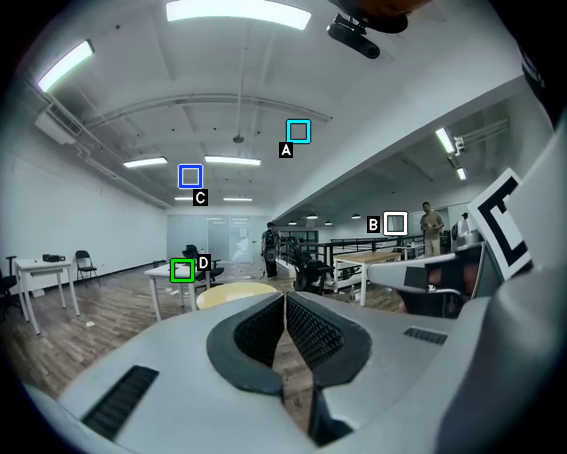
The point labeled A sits 9.3 feet from the camera.
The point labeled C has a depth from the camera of 15.4 feet.
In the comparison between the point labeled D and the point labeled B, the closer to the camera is the point labeled D.
